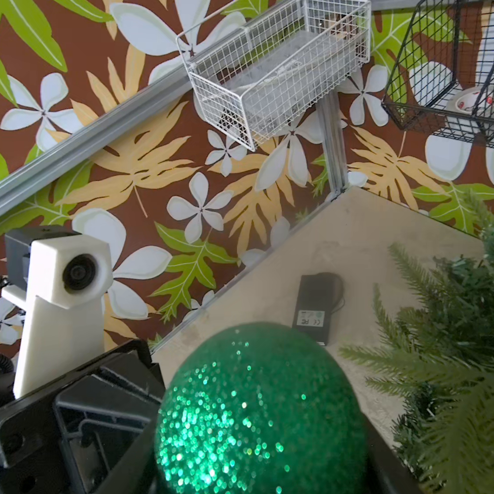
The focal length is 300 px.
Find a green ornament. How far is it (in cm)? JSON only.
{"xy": [260, 431], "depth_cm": 6.5}
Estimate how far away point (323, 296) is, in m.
0.585
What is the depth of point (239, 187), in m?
0.676
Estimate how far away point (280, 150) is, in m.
0.696
